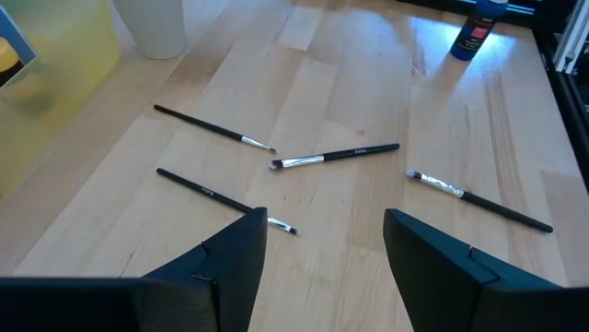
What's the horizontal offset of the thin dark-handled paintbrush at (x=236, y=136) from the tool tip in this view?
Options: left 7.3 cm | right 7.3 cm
left 7.3 cm

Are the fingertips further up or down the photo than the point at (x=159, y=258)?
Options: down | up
up

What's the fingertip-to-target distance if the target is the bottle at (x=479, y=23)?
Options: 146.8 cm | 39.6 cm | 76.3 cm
39.6 cm

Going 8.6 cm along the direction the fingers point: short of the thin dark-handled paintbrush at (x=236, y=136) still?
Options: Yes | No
Yes

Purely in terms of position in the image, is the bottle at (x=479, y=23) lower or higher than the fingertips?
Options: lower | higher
higher

